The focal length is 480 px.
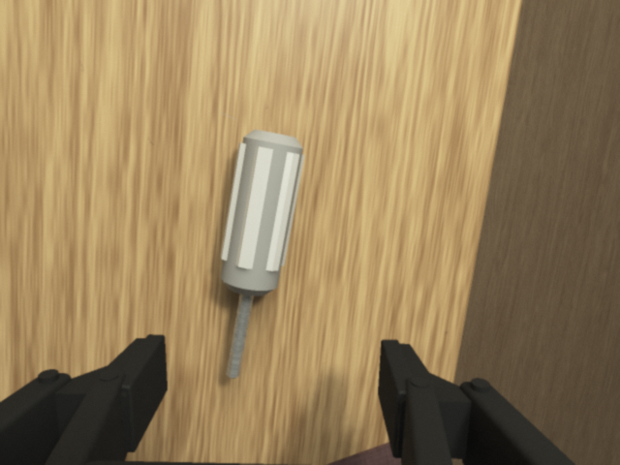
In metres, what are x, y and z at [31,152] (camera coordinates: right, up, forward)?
(-0.088, 0.025, 0.152)

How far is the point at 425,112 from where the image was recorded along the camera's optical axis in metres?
0.18

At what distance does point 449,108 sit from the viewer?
0.581 feet

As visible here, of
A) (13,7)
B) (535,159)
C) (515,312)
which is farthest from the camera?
(515,312)

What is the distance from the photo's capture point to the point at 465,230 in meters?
0.19

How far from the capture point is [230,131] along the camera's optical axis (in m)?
0.16

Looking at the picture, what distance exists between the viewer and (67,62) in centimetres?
14.9

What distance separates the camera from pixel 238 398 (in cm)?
18.4

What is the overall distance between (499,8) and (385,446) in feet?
0.58

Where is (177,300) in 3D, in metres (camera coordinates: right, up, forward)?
(-0.047, -0.024, 0.171)

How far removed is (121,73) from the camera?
153 millimetres

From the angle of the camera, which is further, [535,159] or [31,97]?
[535,159]

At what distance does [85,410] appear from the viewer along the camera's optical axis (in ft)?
0.35

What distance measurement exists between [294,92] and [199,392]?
11.5cm

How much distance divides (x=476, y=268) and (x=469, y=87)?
109.7cm

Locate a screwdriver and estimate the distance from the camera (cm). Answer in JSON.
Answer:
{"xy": [259, 224], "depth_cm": 15.1}

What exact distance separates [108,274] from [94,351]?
0.093ft

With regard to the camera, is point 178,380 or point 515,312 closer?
point 178,380
